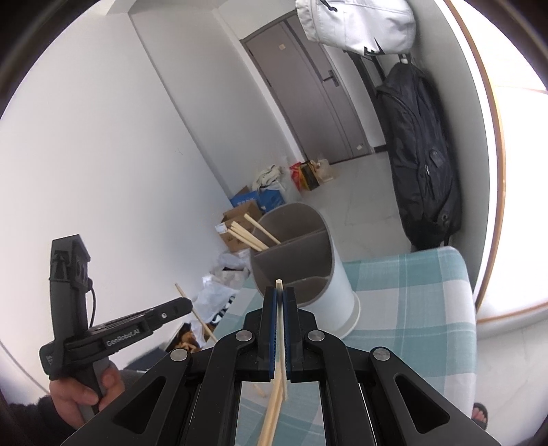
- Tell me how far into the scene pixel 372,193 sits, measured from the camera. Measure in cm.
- roughly 144.1 cm
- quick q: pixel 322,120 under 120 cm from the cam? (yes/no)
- no
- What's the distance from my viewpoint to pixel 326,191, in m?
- roughly 1.845 m
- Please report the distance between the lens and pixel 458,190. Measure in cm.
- roughly 34.1 cm
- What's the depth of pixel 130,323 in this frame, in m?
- roughly 0.119 m
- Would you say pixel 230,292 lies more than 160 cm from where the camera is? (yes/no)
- no
